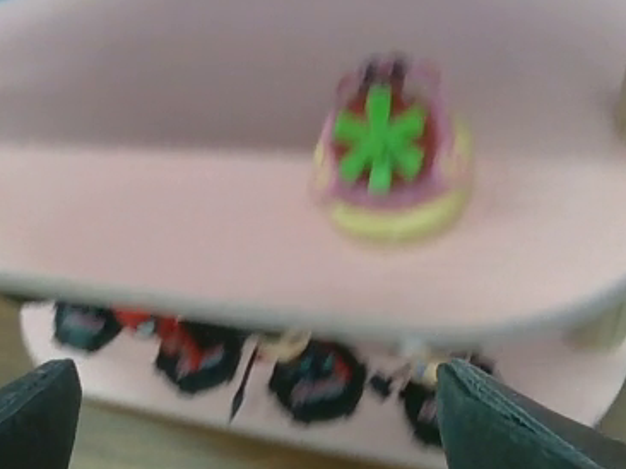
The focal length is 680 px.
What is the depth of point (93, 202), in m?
0.277
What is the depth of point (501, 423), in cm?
10.7
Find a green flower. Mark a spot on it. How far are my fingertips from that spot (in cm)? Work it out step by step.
Where the fingertips would meet: at (253, 372), depth ≈ 14.9 cm
Green flower: at (380, 142), depth ≈ 19.9 cm
Forward = object depth − fingertip depth = 19.9 − 14.9 = 5.0 cm
Right of the fingertips ≈ 3.7 cm
Down from the fingertips ≈ -6.2 cm
Total distance = √(forward² + right² + down²) = √(5.0² + 3.7² + (-6.2)²) = 8.8 cm
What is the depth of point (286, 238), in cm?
24.2
